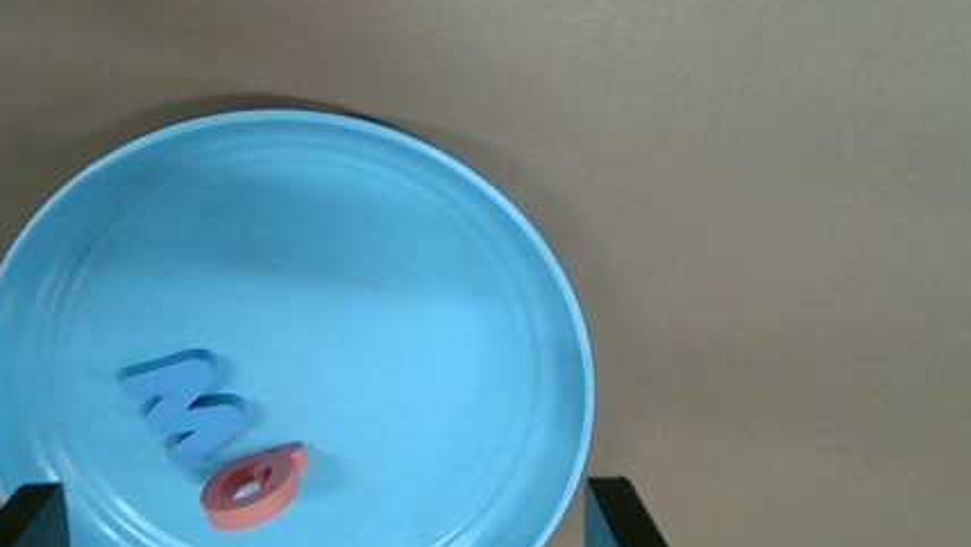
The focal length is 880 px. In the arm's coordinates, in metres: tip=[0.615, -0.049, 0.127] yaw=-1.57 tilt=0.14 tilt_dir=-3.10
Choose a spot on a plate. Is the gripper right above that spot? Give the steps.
Plate: at (404, 282)
Going straight down, the gripper lands at: (346, 257)
Gap right in the picture: about 0.019 m
Gap up in the picture: about -0.009 m
Picture right, in the arm's axes = (cos(yaw), sin(yaw)) = (cos(-1.57), sin(-1.57)) = (0.001, -1.000)
Picture up, in the arm's axes = (-sin(yaw), cos(yaw)) = (1.000, 0.001)
Move = gap right * picture right + gap up * picture up = 0.019 * (0.001, -1.000) + (-0.009) * (1.000, 0.001) = (-0.009, -0.019) m
Target = tip + move = (0.615, -0.049) + (-0.009, -0.019) = (0.606, -0.068) m
Distance to move = sqrt((-0.009)^2 + (-0.019)^2) = 0.021 m
Lined up (within 0.02 m)? 0.021 >= 0.02, so no
